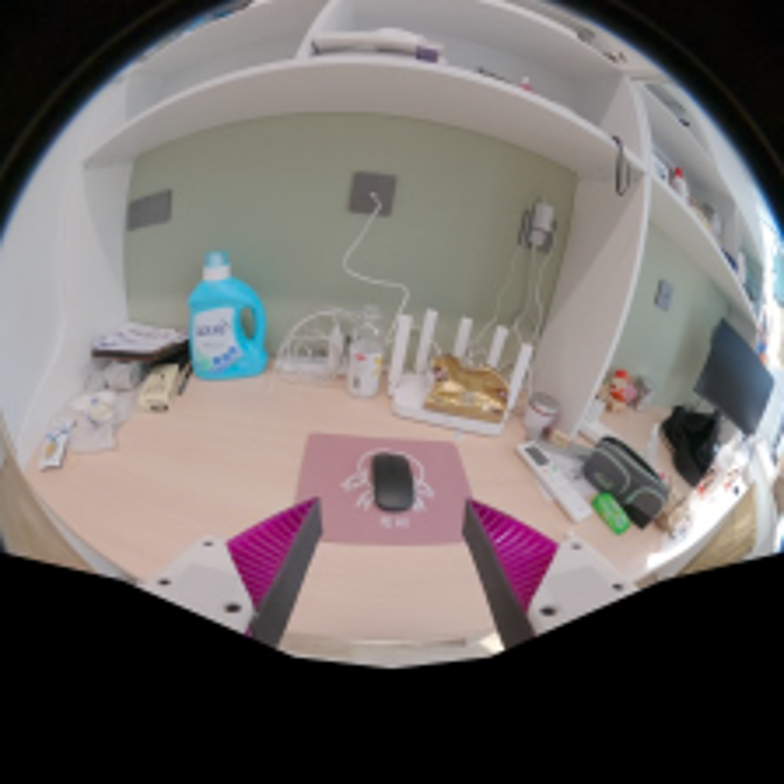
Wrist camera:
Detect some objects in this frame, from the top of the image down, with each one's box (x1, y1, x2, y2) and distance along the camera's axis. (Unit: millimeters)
blue detergent bottle: [189, 252, 270, 382], 561 mm
clear plastic bottle: [346, 304, 385, 399], 578 mm
gold foil package: [424, 354, 508, 424], 558 mm
small lidded jar: [525, 392, 560, 441], 580 mm
pink mouse pad: [298, 434, 469, 546], 456 mm
dark gray pouch: [584, 438, 668, 528], 431 mm
white remote control: [518, 441, 592, 522], 505 mm
black computer mouse: [371, 452, 416, 511], 437 mm
green packet: [592, 494, 630, 536], 413 mm

